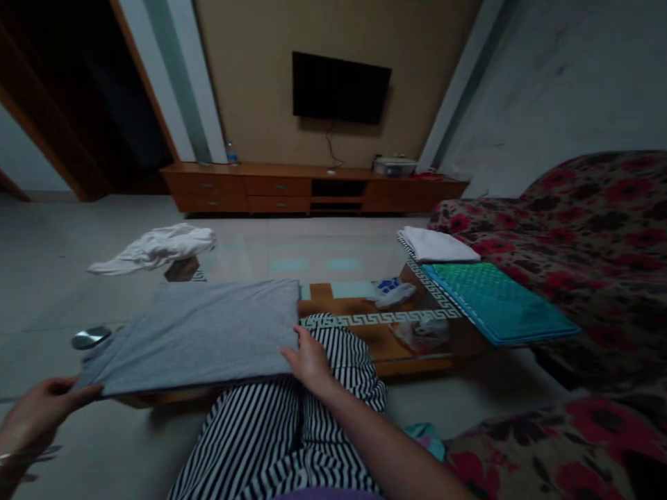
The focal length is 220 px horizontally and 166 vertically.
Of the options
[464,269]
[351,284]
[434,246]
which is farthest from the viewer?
[434,246]

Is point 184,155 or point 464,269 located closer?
point 464,269

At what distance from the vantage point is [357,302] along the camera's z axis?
3.087 feet

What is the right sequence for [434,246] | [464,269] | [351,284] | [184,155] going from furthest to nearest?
1. [184,155]
2. [434,246]
3. [464,269]
4. [351,284]

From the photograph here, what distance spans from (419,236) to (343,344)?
1.981 ft

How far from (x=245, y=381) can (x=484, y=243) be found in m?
1.156

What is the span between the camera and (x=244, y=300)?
1.698ft

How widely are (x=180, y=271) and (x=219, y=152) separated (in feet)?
5.301

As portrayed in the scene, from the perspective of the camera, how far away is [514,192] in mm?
1812

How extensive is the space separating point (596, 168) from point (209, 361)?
1842 millimetres

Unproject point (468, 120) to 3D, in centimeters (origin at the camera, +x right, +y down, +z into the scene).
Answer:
(119.0, -150.6, 196.0)

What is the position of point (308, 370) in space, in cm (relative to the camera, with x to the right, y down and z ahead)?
(-3.7, 24.7, 32.3)

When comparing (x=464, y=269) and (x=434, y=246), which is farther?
(x=434, y=246)

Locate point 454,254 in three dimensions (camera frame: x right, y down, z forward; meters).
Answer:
(0.421, 0.023, 0.744)

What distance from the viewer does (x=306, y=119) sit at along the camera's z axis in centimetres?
181.2

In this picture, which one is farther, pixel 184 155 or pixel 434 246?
pixel 184 155

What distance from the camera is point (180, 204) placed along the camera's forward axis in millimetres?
1811

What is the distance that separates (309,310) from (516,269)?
2.896 ft

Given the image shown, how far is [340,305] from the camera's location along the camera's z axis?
2.942 ft

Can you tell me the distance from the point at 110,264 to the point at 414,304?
3.614 ft

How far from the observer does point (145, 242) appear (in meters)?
0.638

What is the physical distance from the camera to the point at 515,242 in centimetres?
103.0

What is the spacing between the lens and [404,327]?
0.746 meters
